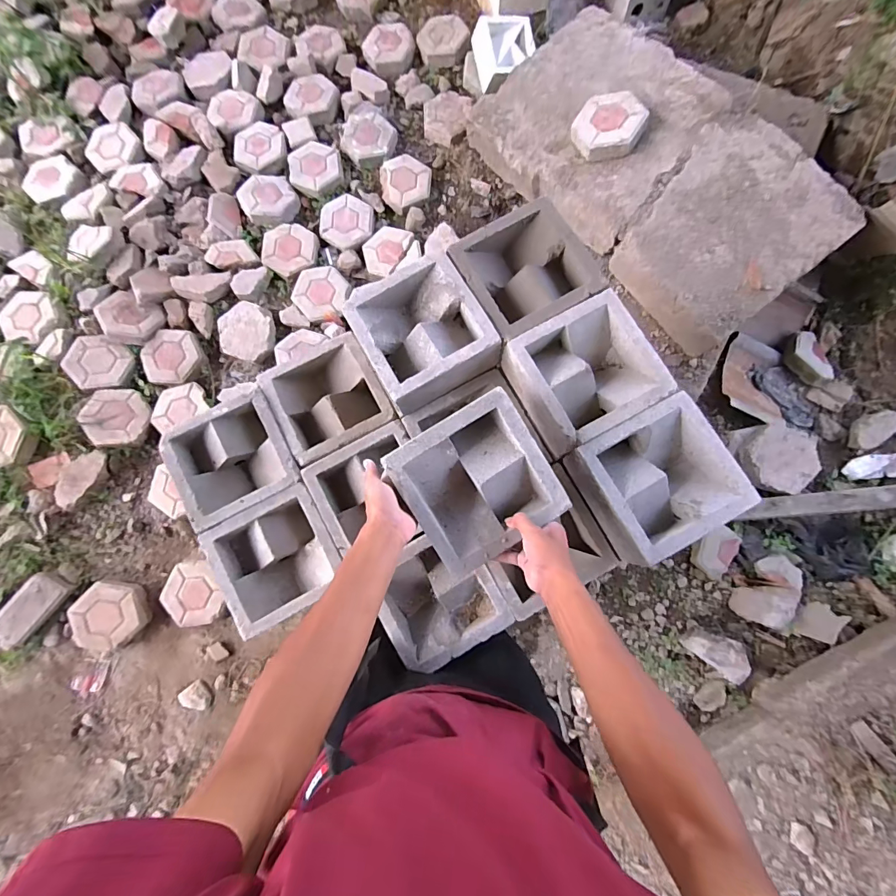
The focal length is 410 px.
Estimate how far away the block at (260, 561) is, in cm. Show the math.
Edges: (219, 588), (328, 532)
True span ≈ 21.7 cm
Apparent span = sqrt((328 - 219)^2 + (588 - 532)^2) = 123 px
Distance from the camera = focal length * true span / apparent span = 410 * 21.7 / 123 = 72.3 cm
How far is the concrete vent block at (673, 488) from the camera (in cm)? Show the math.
Edges: (596, 518), (723, 443)
True span ≈ 23.7 cm
Apparent span = sqrt((723 - 596)^2 + (518 - 443)^2) = 147 px
Distance from the camera = focal length * true span / apparent span = 410 * 23.7 / 147 = 66.1 cm
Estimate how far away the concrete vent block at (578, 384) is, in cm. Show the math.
Edges: (523, 407), (645, 337)
True span ≈ 23.6 cm
Apparent span = sqrt((645 - 523)^2 + (407 - 337)^2) = 141 px
Distance from the camera = focal length * true span / apparent span = 410 * 23.6 / 141 = 68.6 cm
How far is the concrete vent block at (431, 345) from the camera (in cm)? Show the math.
Edges: (392, 273), (457, 387)
True span ≈ 22.8 cm
Apparent span = sqrt((457 - 392)^2 + (387 - 273)^2) = 131 px
Distance from the camera = focal length * true span / apparent span = 410 * 22.8 / 131 = 71.4 cm
